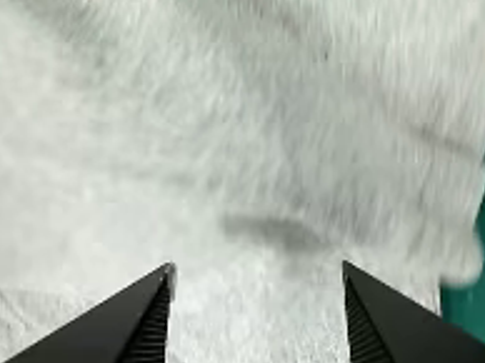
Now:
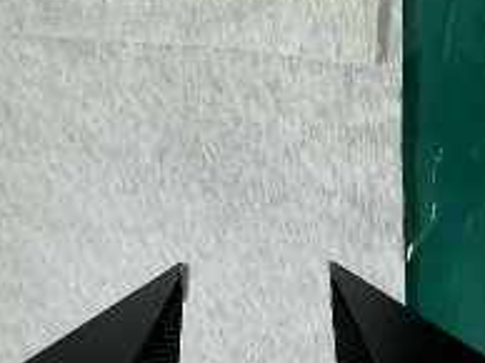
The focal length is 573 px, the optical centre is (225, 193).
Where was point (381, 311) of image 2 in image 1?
on the gripper
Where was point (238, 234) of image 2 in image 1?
out of view
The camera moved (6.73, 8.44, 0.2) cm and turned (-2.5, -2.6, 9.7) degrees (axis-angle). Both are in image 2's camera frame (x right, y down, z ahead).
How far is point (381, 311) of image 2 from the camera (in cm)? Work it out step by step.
In image 1: it moves with the camera, so can't triangulate
Depth ≈ 13.6 cm
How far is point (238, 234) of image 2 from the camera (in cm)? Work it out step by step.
In image 1: out of view, so can't triangulate
Depth ≈ 28.2 cm
